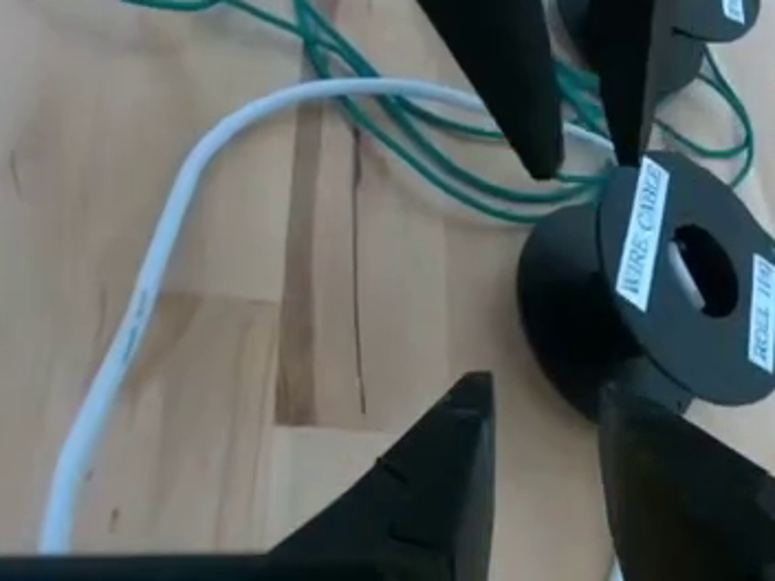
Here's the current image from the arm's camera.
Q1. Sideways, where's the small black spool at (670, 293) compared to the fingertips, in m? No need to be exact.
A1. right: 0.03 m

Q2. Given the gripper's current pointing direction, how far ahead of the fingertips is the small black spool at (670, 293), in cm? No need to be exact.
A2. 6 cm

